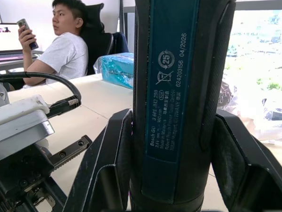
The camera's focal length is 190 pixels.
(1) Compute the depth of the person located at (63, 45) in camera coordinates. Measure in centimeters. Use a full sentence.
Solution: The z-distance from the camera to the person located at (63, 45) is 89.3 cm.
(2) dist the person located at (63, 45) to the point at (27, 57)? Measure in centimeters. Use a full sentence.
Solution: A straight line from the person located at (63, 45) to the point at (27, 57) would be 18.0 cm long.
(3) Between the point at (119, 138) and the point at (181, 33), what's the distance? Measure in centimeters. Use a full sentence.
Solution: The vector from the point at (119, 138) to the point at (181, 33) has a length of 4.2 cm.
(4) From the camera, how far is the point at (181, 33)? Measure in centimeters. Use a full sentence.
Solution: Looking through the camera, the point at (181, 33) is about 6.0 cm away.
